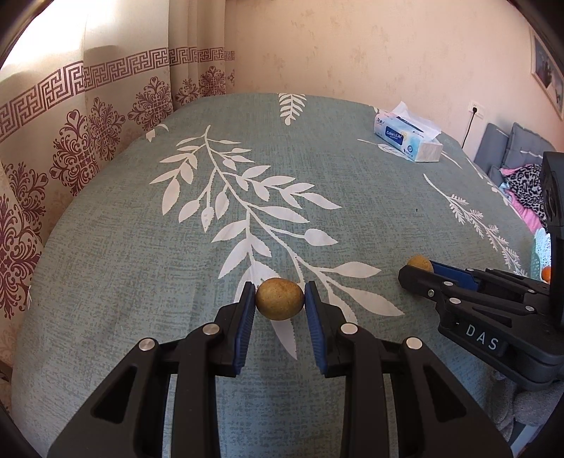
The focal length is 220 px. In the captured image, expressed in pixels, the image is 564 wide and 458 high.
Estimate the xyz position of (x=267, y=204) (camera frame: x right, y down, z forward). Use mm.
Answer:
(-12, -27, 208)

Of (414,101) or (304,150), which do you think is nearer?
(304,150)

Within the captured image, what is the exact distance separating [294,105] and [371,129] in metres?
0.170

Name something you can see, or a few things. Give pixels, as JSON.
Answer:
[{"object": "orange fruit", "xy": [546, 273]}]

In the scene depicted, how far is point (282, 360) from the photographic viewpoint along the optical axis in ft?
0.375

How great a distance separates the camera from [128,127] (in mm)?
353

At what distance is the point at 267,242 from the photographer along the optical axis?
0.177 m

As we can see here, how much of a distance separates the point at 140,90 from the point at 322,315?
0.521 metres

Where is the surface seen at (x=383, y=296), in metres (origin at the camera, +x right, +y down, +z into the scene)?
(0.080, 0.049, 0.149)

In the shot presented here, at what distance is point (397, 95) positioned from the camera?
88.0cm

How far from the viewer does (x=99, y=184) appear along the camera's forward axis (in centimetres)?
19.3

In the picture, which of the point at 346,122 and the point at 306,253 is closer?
the point at 306,253

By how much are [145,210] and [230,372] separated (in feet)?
0.584

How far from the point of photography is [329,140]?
320mm

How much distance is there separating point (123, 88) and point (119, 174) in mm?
262

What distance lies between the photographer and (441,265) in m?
0.140

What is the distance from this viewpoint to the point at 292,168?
0.253 metres

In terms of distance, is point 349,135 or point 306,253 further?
point 349,135
